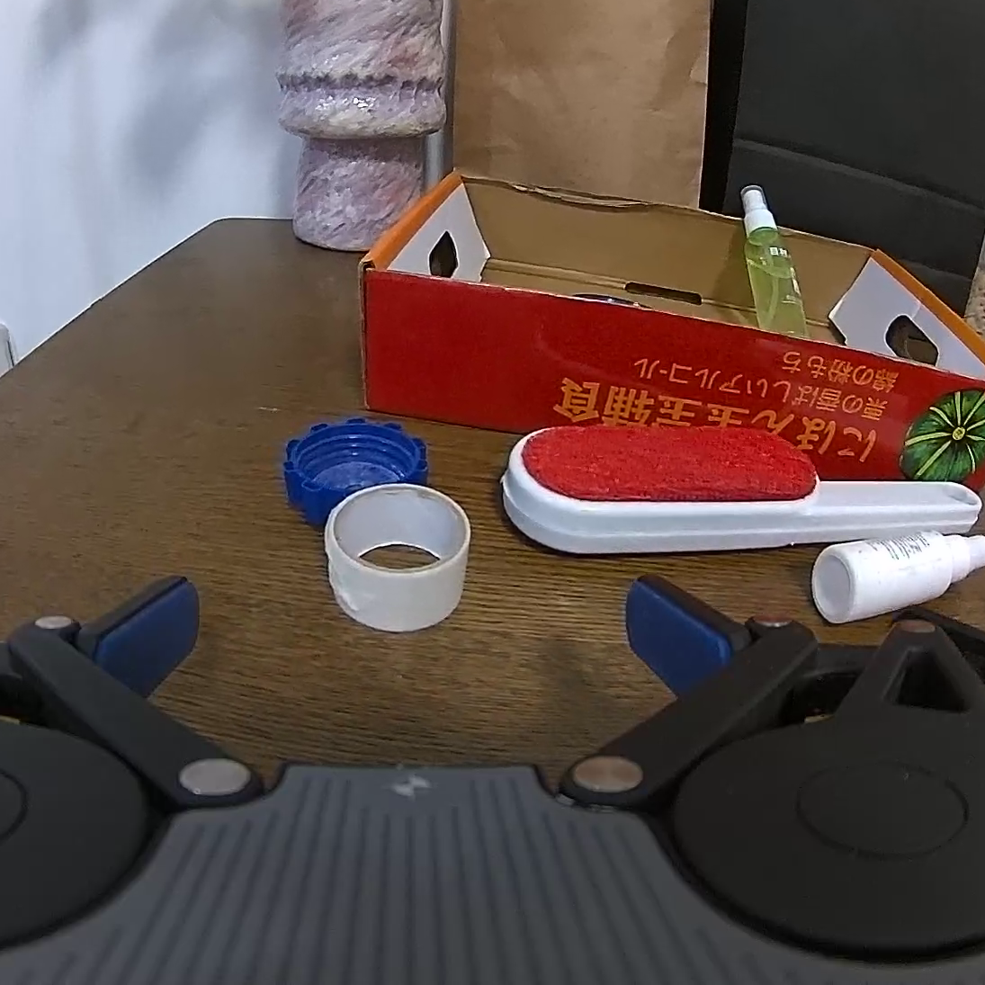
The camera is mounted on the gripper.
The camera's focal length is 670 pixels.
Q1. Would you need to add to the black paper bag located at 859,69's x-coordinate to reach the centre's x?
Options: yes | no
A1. no

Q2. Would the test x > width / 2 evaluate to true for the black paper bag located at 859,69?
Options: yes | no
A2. yes

